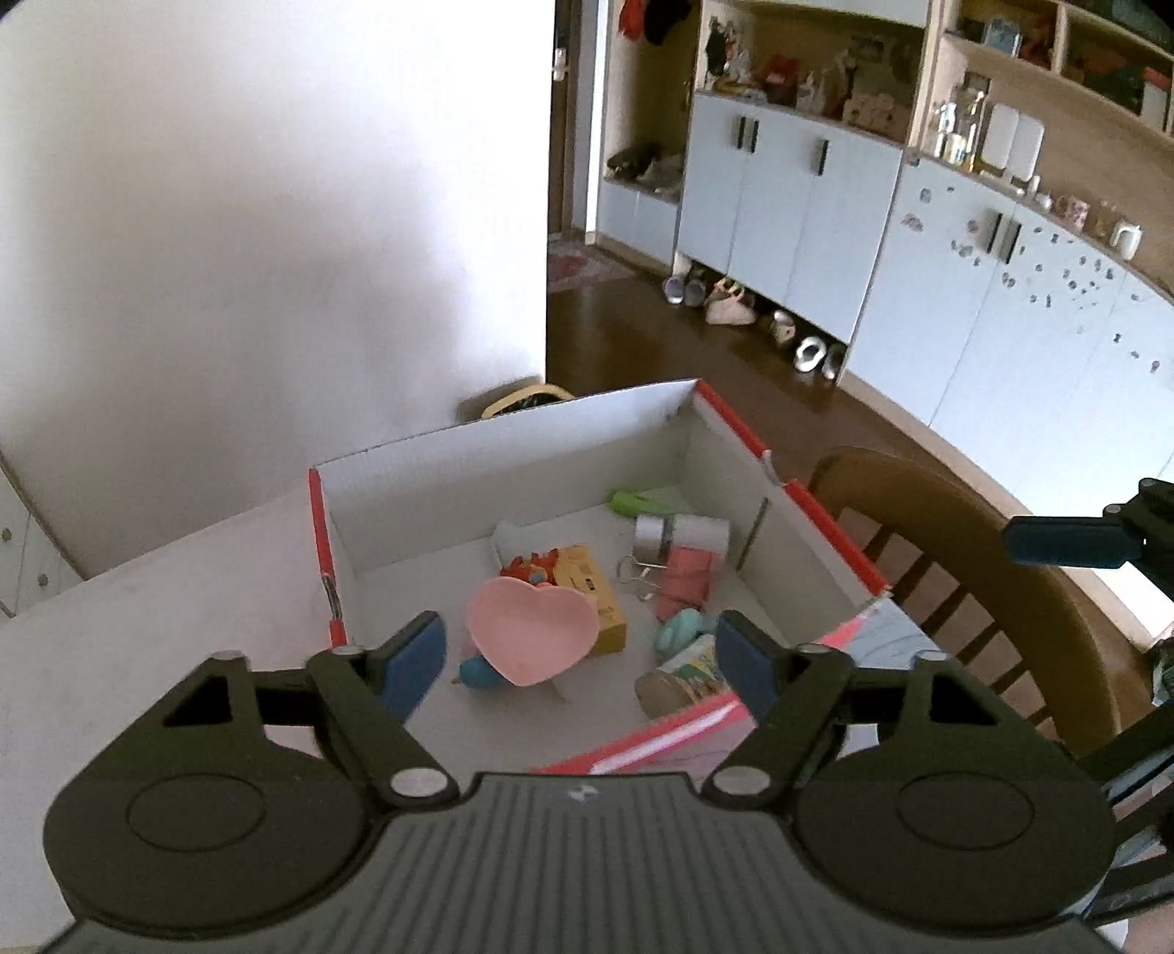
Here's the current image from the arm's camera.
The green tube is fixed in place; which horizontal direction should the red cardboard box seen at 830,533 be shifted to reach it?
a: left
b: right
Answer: a: left
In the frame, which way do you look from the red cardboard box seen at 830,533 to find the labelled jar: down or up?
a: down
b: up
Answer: a: down
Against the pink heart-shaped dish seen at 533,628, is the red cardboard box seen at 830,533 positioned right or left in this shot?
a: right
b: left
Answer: a: right
